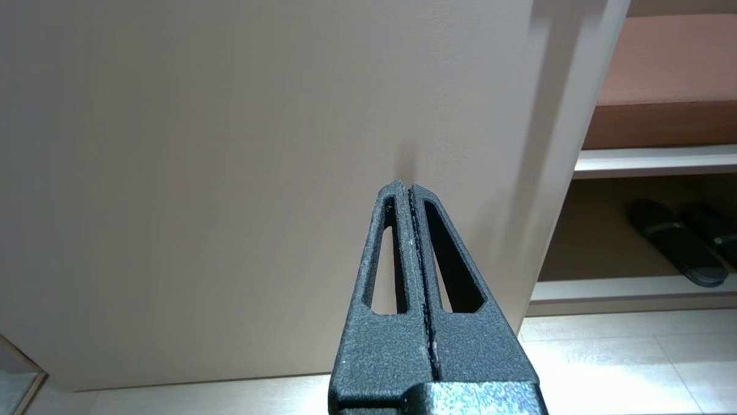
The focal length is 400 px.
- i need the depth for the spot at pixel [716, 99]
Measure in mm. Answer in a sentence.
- In this image, the depth of the spot at pixel [716, 99] is roughly 625 millimetres.
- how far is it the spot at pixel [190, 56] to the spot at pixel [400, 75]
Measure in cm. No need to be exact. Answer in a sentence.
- The segment joining the spot at pixel [190, 56] and the spot at pixel [400, 75] has a length of 22 centimetres.
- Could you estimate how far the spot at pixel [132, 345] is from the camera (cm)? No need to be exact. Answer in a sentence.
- The z-distance from the camera to the spot at pixel [132, 345] is 73 centimetres.
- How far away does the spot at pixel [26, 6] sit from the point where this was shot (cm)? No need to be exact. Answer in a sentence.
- The spot at pixel [26, 6] sits 37 centimetres from the camera.
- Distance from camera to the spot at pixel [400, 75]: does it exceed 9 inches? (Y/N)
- Y.
